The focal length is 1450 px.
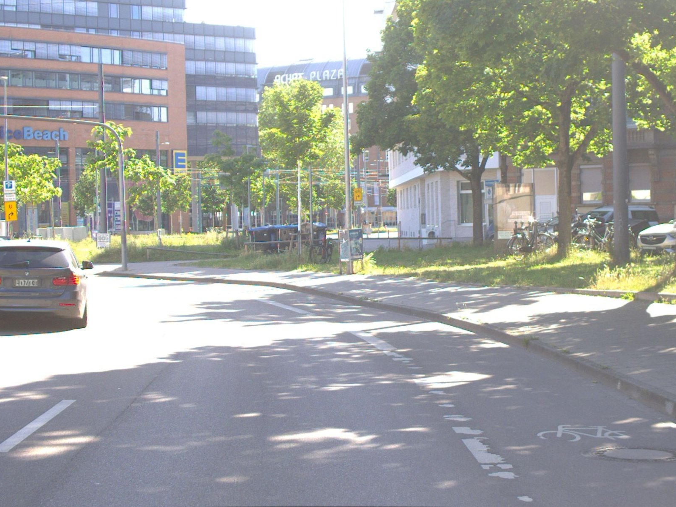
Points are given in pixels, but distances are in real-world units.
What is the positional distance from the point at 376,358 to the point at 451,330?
474 centimetres

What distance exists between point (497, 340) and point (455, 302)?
644cm

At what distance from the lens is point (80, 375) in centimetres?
1479

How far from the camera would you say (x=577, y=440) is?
1037 centimetres

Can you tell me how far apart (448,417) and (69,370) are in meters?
5.22

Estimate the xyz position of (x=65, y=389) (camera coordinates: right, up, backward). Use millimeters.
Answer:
(-2534, -1258, -13445)

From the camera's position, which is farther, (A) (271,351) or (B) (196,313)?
(B) (196,313)

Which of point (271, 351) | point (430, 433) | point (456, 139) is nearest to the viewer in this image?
point (430, 433)

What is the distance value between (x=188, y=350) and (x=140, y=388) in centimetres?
453

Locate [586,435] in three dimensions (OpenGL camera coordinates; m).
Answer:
(1.82, -1.33, -10.68)

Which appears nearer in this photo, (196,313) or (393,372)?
(393,372)

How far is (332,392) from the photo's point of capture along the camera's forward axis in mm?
13358

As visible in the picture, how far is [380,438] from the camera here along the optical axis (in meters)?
10.4

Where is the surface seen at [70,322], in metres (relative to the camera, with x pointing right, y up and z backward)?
(-4.32, -1.11, -23.35)

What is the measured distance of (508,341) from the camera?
19657mm

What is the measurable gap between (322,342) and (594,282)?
395 inches

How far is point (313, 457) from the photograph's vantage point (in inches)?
378

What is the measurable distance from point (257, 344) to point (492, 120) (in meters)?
25.9

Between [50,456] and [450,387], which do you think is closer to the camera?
[50,456]

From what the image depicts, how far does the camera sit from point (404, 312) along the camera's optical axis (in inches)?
1026

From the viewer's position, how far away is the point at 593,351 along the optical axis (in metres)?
16.5

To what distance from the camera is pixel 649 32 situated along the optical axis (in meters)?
23.8

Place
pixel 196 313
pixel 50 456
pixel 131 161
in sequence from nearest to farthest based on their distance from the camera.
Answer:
pixel 50 456 < pixel 196 313 < pixel 131 161
